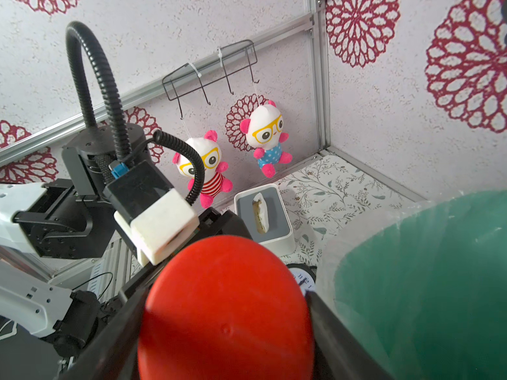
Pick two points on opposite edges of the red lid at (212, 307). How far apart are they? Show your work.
Real size ≈ 5.8 cm
Edge pixels: (145, 308), (307, 307)
Size in the image = √((307 - 145)² + (308 - 307)²) = 162 px
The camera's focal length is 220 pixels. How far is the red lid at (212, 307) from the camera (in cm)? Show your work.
Distance from the camera = focal length × real size / size in the image = 220 × 5.8 / 162 = 7.9 cm
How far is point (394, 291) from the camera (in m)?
0.232
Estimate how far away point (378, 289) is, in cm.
22.3
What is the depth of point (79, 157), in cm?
16.9
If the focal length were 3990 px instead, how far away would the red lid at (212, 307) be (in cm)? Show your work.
Distance from the camera = focal length × real size / size in the image = 3990 × 5.8 / 162 = 142.9 cm
